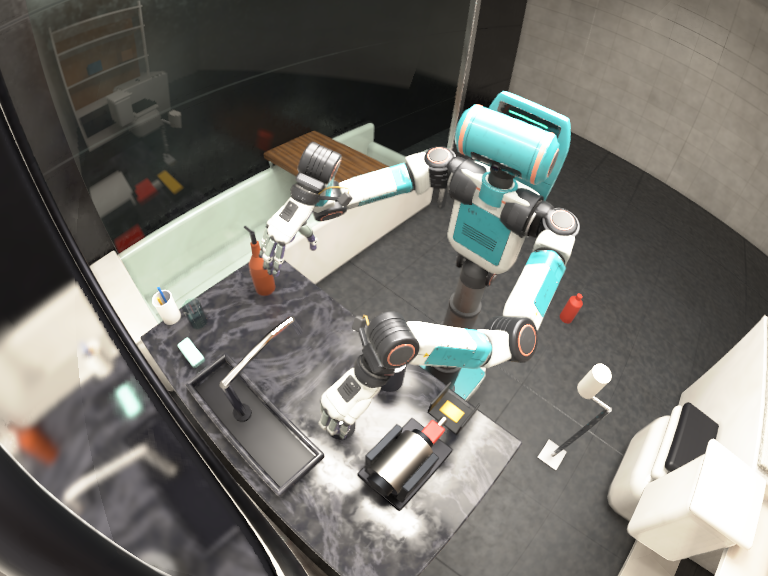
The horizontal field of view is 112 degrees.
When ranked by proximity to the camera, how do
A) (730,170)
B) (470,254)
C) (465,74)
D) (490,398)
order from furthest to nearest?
1. (730,170)
2. (465,74)
3. (490,398)
4. (470,254)

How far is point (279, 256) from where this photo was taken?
79.2cm

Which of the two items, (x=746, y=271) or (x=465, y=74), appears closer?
(x=465, y=74)

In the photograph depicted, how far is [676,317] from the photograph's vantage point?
2604mm

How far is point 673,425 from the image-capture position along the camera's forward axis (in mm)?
1501

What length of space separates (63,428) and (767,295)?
517.2 centimetres

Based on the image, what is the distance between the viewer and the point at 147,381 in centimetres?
65.7

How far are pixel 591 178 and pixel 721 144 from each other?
6.144 ft

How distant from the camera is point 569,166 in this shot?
13.081ft

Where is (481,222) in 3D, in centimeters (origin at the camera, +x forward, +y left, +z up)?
(107.0, -27.3, 18.3)

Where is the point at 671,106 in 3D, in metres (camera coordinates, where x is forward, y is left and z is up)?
(3.488, -3.450, 2.178)

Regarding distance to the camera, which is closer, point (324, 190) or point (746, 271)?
point (324, 190)

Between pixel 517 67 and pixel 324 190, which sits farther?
pixel 517 67

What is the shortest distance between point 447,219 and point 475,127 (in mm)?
2350

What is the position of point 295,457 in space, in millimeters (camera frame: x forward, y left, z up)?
(1039, 254, -486)

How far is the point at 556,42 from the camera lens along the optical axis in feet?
13.270

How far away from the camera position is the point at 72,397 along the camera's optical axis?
16.9cm

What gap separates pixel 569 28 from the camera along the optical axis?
3.807 metres

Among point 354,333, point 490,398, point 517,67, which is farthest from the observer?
point 517,67

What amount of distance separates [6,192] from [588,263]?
337.8 cm

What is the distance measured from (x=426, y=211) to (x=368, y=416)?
234.1 cm

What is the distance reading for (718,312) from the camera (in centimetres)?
266.8

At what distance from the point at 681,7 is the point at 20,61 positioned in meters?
5.629
